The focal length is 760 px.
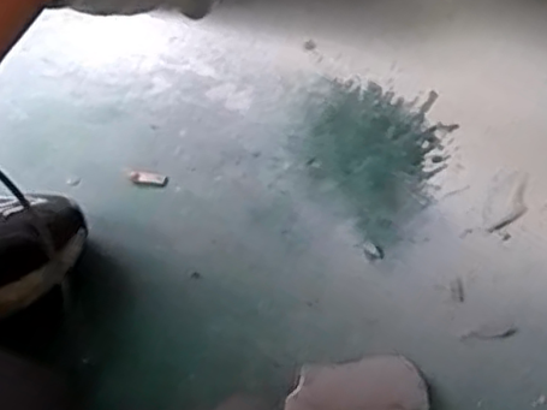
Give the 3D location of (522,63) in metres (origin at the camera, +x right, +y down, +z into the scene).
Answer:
(0.248, -0.141, 0.755)

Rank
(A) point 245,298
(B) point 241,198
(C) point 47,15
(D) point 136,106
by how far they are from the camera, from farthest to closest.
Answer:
1. (C) point 47,15
2. (D) point 136,106
3. (B) point 241,198
4. (A) point 245,298

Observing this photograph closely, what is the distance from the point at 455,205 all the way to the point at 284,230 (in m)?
0.149

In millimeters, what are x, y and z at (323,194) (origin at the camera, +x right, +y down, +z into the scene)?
(45, -10, 680)

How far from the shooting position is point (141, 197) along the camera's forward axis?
0.699 metres

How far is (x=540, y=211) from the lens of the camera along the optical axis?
0.643 metres

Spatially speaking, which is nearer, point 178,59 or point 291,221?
point 291,221

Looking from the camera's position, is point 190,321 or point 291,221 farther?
point 291,221

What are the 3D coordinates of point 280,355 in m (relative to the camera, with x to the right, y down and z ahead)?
(0.006, 0.115, 0.580)

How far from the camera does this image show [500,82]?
2.426 ft

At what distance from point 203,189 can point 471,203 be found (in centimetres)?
24.0

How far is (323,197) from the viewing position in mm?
678

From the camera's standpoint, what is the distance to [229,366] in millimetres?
575

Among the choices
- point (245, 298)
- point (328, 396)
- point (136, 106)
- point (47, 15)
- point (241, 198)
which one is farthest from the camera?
point (47, 15)

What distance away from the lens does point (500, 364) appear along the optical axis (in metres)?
0.555

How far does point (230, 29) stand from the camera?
83.9 cm

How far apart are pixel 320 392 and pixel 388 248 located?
14.4 cm

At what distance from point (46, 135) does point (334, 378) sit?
0.384 m

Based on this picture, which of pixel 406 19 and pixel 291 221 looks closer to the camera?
pixel 291 221

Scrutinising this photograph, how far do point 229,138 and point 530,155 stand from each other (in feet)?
0.917

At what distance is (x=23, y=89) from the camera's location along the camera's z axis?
2.631 ft

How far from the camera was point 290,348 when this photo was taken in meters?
0.584

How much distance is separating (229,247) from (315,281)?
0.083 meters
